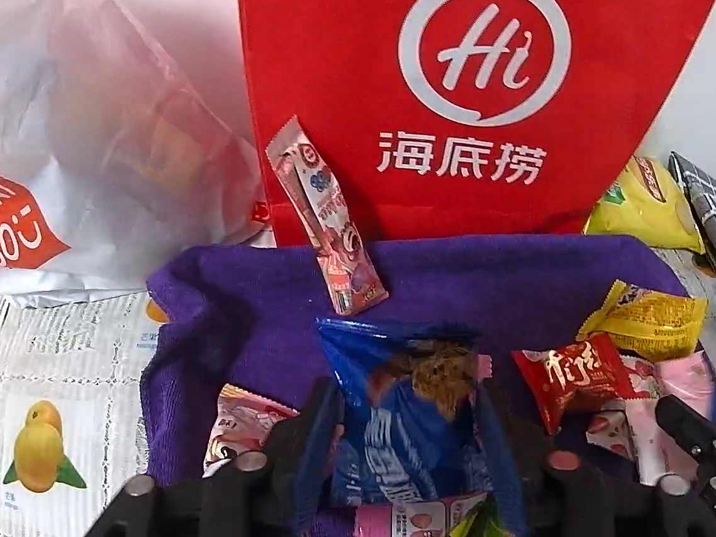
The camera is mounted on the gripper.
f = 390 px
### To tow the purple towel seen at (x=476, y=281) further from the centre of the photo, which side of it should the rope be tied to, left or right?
right

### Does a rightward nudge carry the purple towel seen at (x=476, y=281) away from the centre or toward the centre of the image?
away from the centre

